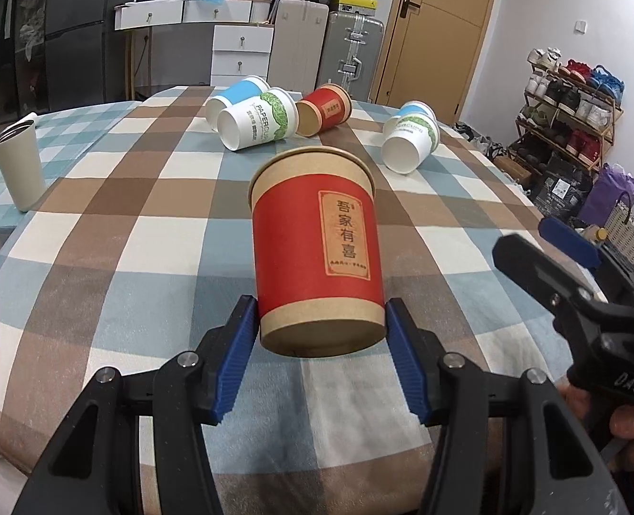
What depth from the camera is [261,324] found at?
0.12 meters

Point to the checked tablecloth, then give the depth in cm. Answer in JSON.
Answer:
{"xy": [138, 233], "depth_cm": 22.8}

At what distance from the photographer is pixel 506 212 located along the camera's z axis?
1.233 ft

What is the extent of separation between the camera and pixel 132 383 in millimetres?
73

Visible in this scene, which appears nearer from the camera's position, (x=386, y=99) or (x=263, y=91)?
(x=263, y=91)

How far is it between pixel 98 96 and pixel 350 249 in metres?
2.48

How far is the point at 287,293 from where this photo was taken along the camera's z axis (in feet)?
0.39

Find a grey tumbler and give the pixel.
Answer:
(17,167)

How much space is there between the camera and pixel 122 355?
15.1cm

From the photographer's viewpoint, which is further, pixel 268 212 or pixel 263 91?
pixel 263 91

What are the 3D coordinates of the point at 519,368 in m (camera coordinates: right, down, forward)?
(0.163, 0.096, 0.184)

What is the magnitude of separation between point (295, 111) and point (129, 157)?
0.782 feet

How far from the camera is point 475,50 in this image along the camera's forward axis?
206.5 centimetres

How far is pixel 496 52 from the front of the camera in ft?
6.41

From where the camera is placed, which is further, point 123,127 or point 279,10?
point 279,10

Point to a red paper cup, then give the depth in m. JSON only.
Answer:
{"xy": [317, 247], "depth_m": 0.123}

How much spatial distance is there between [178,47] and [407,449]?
2.66 meters

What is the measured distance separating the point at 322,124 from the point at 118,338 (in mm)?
382

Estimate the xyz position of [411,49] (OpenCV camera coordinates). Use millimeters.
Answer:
(849, -1838, 2022)

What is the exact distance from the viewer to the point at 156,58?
5.743 feet
